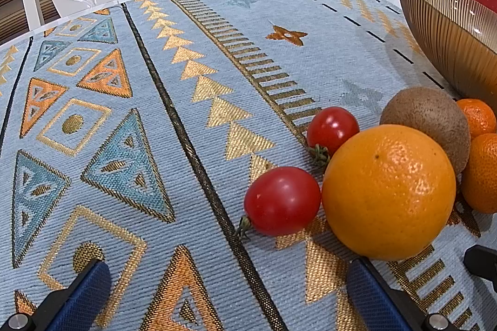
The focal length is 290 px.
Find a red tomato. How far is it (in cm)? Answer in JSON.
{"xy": [284, 199], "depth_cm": 10.8}
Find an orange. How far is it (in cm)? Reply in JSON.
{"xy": [389, 182], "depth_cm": 8.7}
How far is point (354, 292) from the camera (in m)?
0.102
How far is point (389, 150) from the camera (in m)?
0.093
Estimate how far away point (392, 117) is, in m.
0.118
